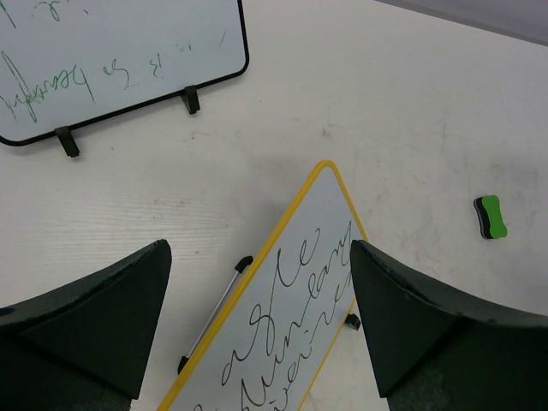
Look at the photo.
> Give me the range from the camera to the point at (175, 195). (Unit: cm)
I'd estimate 40.8 cm.
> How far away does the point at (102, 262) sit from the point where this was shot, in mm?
Roughly 369 mm from the viewpoint.
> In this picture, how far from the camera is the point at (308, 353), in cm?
It's 37.2 cm away.
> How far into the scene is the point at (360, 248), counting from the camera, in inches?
Close to 5.4 in.
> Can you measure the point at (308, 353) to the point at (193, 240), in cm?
Approximately 18.6 cm.
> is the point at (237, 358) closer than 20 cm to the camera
nope
